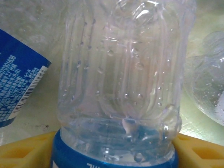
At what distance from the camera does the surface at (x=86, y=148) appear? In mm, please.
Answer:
66mm
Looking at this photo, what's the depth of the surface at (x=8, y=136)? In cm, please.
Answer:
10.4cm
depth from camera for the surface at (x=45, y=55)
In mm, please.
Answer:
106mm
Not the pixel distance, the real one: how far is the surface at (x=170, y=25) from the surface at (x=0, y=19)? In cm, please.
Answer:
12.7cm
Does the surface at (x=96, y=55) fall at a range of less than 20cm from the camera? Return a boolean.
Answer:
True
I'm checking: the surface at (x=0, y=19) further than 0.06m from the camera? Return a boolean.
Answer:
True
